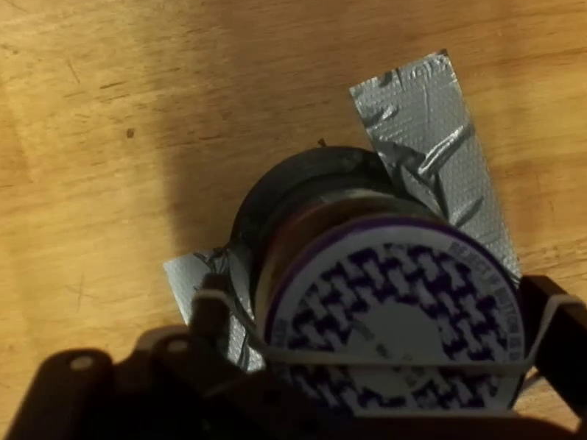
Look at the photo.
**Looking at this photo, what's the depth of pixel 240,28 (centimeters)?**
That's 25 centimeters.

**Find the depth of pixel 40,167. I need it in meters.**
Pixel 40,167 sits about 0.26 meters away.

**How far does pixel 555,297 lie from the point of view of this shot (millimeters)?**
It's 147 millimeters away.

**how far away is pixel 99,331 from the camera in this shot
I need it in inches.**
I'd say 11 inches.

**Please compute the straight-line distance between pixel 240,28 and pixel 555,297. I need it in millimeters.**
They're about 177 millimeters apart.

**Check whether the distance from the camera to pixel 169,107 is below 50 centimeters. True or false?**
True.

